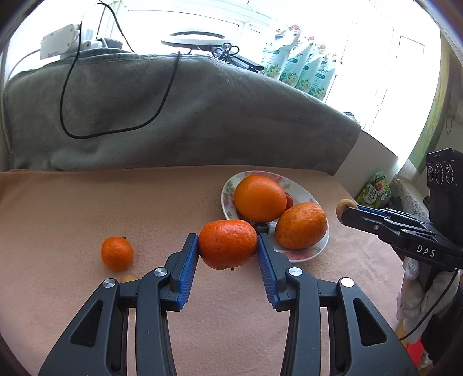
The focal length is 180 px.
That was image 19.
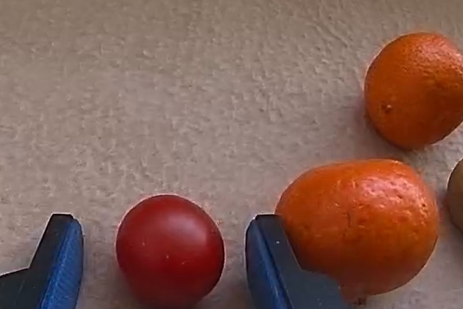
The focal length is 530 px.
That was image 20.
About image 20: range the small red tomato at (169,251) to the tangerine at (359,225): 0.040 m
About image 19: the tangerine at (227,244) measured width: 0.038 m
